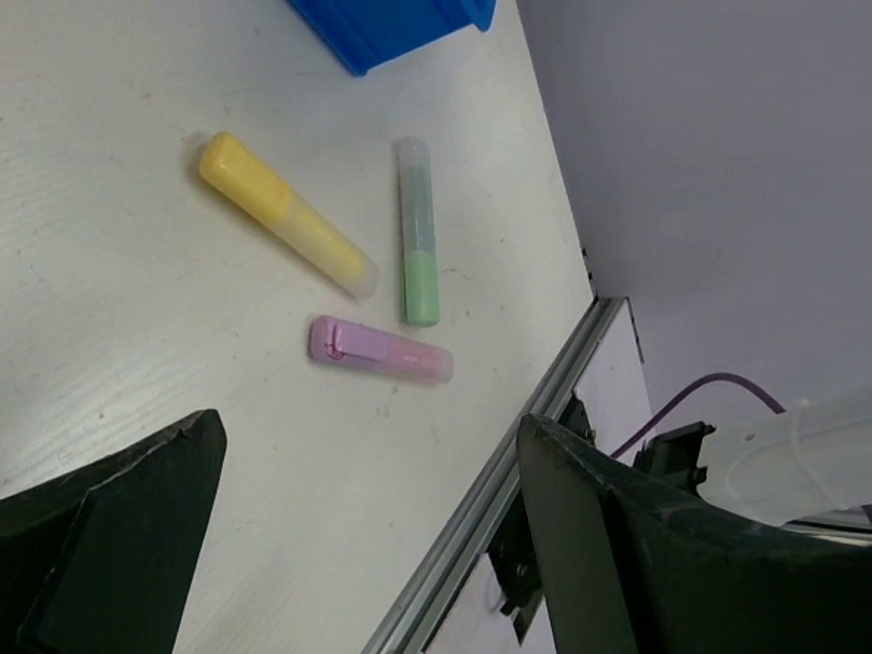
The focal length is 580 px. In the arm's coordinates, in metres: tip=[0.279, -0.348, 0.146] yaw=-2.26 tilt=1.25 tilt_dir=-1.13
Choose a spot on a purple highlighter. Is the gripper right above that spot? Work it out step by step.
Purple highlighter: at (343, 343)
Spot straight below the gripper: (125, 431)
Gap right in the image ≈ 0.103 m
Gap up in the image ≈ 0.047 m
Image right, in the arm's axes = (cos(yaw), sin(yaw)) = (cos(-2.26), sin(-2.26)) = (-0.636, -0.772)
Image up, in the arm's axes = (-sin(yaw), cos(yaw)) = (0.772, -0.636)
Move = gap right × image right + gap up × image up = 0.103 × (-0.636, -0.772) + 0.047 × (0.772, -0.636) = (-0.029, -0.109) m
New position = tip + move = (0.279, -0.348) + (-0.029, -0.109) = (0.250, -0.457) m
Distance to move = √((-0.029)² + (-0.109)²) = 0.113 m
Lined up (within 0.02 m)? 0.113 ≥ 0.02, so no
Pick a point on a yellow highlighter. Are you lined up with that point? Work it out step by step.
Yellow highlighter: at (230, 169)
Spot straight below the gripper: (125, 431)
Gap right in the image ≈ 0.026 m
Gap up in the image ≈ 0.113 m
Image right, in the arm's axes = (cos(yaw), sin(yaw)) = (cos(-2.26), sin(-2.26)) = (-0.636, -0.772)
Image up, in the arm's axes = (-sin(yaw), cos(yaw)) = (0.772, -0.636)
Move = gap right × image right + gap up × image up = 0.026 × (-0.636, -0.772) + 0.113 × (0.772, -0.636) = (0.071, -0.092) m
New position = tip + move = (0.279, -0.348) + (0.071, -0.092) = (0.350, -0.440) m
Distance to move = √(0.071² + (-0.092)²) = 0.116 m
Lined up (within 0.02 m)? 0.116 ≥ 0.02, so no
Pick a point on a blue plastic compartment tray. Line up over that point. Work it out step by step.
Blue plastic compartment tray: at (368, 33)
Spot straight below the gripper: (125, 431)
Gap right in the image ≈ 0.097 m
Gap up in the image ≈ 0.212 m
Image right, in the arm's axes = (cos(yaw), sin(yaw)) = (cos(-2.26), sin(-2.26)) = (-0.636, -0.772)
Image up, in the arm's axes = (-sin(yaw), cos(yaw)) = (0.772, -0.636)
Move = gap right × image right + gap up × image up = 0.097 × (-0.636, -0.772) + 0.212 × (0.772, -0.636) = (0.102, -0.210) m
New position = tip + move = (0.279, -0.348) + (0.102, -0.210) = (0.381, -0.558) m
Distance to move = √(0.102² + (-0.210)²) = 0.233 m
Already lined up (within 0.02 m)? 0.233 ≥ 0.02, so no
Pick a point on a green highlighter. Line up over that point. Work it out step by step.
Green highlighter: at (421, 273)
Spot straight below the gripper: (125, 431)
Gap right in the image ≈ 0.169 m
Gap up in the image ≈ 0.099 m
Image right, in the arm's axes = (cos(yaw), sin(yaw)) = (cos(-2.26), sin(-2.26)) = (-0.636, -0.772)
Image up, in the arm's axes = (-sin(yaw), cos(yaw)) = (0.772, -0.636)
Move = gap right × image right + gap up × image up = 0.169 × (-0.636, -0.772) + 0.099 × (0.772, -0.636) = (-0.031, -0.193) m
New position = tip + move = (0.279, -0.348) + (-0.031, -0.193) = (0.248, -0.541) m
Distance to move = √((-0.031)² + (-0.193)²) = 0.195 m
Already lined up (within 0.02 m)? 0.195 ≥ 0.02, so no
